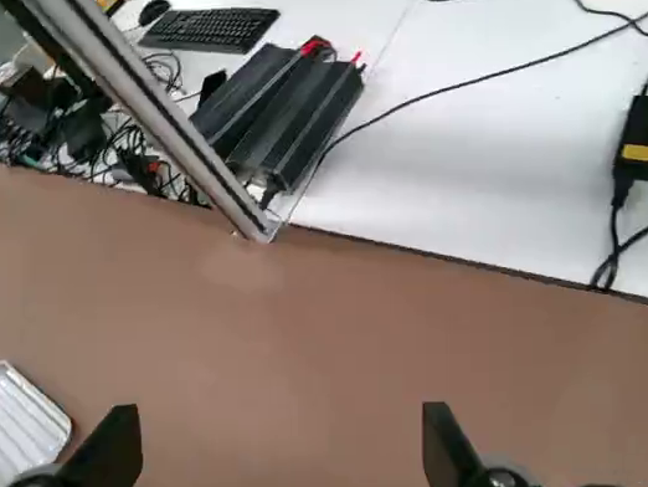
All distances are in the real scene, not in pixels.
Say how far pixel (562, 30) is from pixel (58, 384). Roughly 92.2 cm in a straight line.
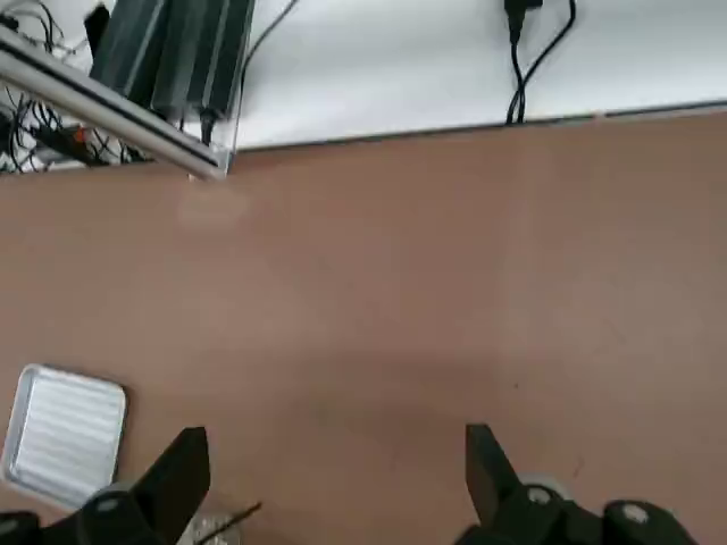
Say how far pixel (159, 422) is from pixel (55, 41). Roughly 82.5 cm in a straight line.
